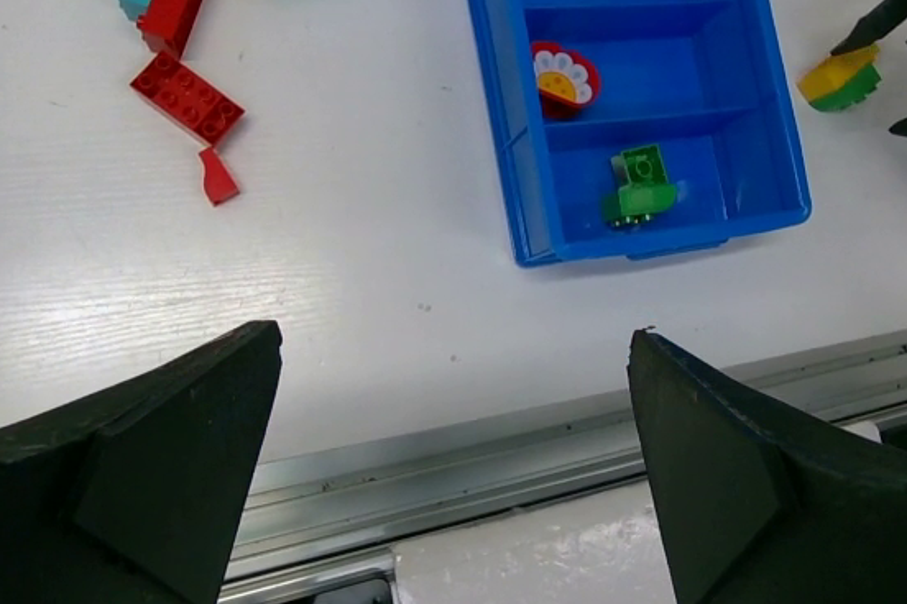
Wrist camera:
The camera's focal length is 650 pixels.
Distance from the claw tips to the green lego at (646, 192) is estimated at 345 mm.
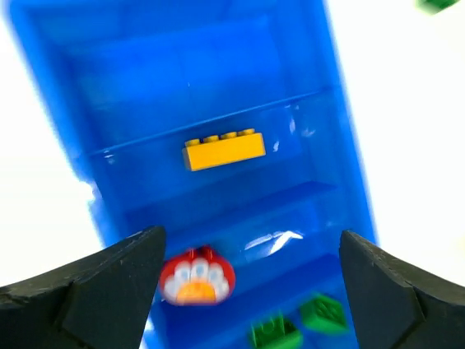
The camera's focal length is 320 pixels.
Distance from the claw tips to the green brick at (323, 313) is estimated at 213 mm.
